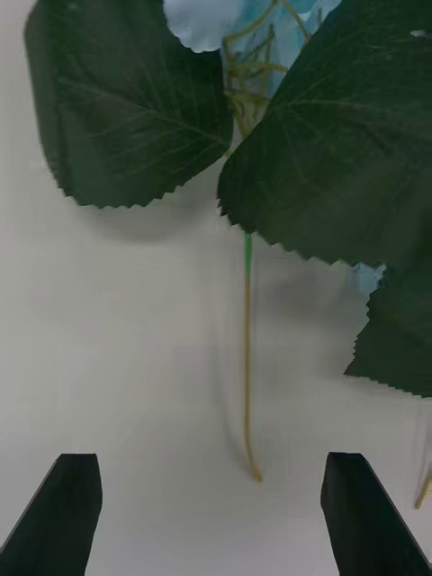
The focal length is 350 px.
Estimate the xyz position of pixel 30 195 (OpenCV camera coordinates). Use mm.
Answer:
(-94, -47, 179)

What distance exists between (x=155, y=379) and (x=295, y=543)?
17.3cm

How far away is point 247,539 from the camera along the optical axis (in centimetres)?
25.1

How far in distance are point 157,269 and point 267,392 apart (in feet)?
0.35

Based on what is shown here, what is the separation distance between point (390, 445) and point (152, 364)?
18.6cm

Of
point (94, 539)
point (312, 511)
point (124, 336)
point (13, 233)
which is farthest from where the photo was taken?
point (312, 511)

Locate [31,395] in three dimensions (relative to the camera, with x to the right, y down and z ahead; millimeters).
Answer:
(-104, 61, 200)

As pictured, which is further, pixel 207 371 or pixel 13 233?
pixel 207 371

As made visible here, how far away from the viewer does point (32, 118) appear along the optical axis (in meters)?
0.17

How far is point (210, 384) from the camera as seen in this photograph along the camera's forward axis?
0.22 m

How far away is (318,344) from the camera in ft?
0.75

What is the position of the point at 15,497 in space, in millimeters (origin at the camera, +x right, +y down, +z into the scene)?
(-120, 126, 211)

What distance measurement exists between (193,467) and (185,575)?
88 millimetres

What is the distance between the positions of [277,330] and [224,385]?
1.89 inches

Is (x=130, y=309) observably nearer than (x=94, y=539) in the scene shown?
Yes

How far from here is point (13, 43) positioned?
6.47 inches

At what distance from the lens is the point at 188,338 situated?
0.21 metres

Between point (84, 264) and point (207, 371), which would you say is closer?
point (84, 264)

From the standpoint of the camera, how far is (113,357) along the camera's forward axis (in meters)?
0.20

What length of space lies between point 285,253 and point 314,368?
0.08 meters

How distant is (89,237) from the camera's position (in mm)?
188

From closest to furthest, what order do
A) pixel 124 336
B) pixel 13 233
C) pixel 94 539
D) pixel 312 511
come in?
pixel 13 233 → pixel 124 336 → pixel 94 539 → pixel 312 511

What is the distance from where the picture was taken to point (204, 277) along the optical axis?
8.07 inches
